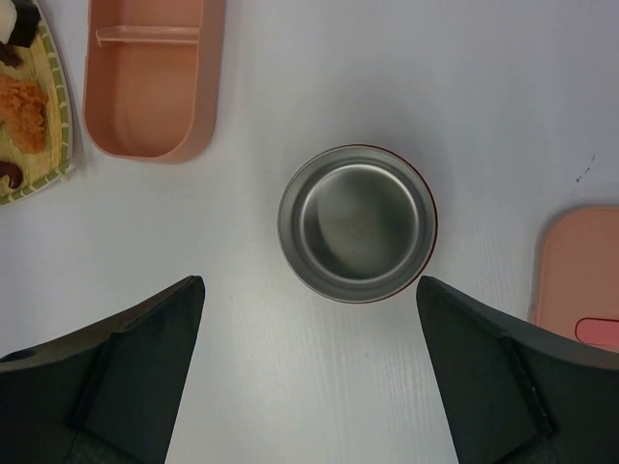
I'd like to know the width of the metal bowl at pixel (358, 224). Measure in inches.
About 4.4 inches across.
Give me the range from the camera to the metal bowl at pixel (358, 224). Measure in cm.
The camera is 31.0 centimeters from the metal bowl at pixel (358, 224).
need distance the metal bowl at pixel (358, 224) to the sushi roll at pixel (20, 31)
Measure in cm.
About 34.9 centimeters, straight-line.
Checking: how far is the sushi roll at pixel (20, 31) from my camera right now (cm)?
Depth: 33.8 centimeters.
